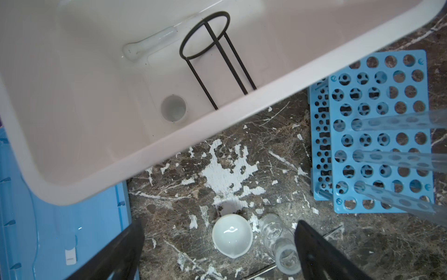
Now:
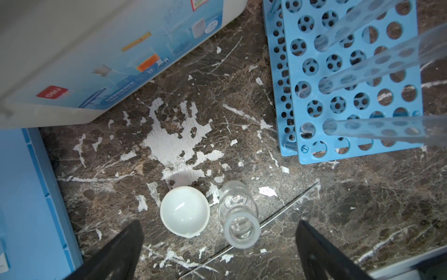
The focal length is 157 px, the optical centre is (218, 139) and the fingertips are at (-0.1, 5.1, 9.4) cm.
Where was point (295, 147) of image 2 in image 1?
[330, 197]
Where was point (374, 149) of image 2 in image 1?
[393, 209]
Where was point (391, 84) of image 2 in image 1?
[409, 162]
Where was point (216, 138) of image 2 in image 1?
[261, 176]
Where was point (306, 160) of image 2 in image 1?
[339, 210]
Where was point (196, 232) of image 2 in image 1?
[239, 254]
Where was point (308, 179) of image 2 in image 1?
[334, 222]
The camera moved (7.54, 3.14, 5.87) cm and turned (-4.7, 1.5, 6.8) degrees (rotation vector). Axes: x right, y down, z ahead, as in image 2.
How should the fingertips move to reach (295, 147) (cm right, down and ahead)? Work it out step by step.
Same point in image 1: (330, 197)
Lens distortion: small
Without the rotation = (330, 197) rotated by (4.7, -1.5, -6.8) degrees = (327, 169)
Shift in x = 327 − 295 = 32 px
Pixels from centre = 327 − 218 = 109 px
Depth = (focal length × move right − pixels from centre × move ahead) / shift = (157 × 7.54 − 109 × 5.87) / 32 = (1183.78 − 639.83) / 32 = 543.95 / 32 = 17.0 cm
Right of the camera = (x − centre x) × depth / focal length = (295 − 218) × 17.0 / 157 = 8.3 cm
Down from the camera = (y − centre y) × depth / focal length = (147 − 139) × 17.0 / 157 = 0.9 cm
From the fingertips = (right, down, depth) − fingertips = (8.3, 0.9, 17.0) − (-0.1, 5.1, 9.4) = (8.4, -4.2, 7.6) cm
If I closed now, would that point be between the fingertips? no
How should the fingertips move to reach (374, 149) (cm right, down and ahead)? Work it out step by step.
Same point in image 1: (393, 209)
Lens distortion: small, but non-square pixels can throw off triangulation
Estimated depth ≈ 16.0 cm
Right of the camera = (x − centre x) × depth / focal length = (374 − 218) × 16.0 / 157 = 15.9 cm
Down from the camera = (y − centre y) × depth / focal length = (149 − 139) × 16.0 / 157 = 1.0 cm
From the fingertips = (right, down, depth) − fingertips = (15.9, 1.0, 16.0) − (-0.1, 5.1, 9.4) = (16.0, -4.1, 6.6) cm
If I closed now, would that point be between the fingertips? no
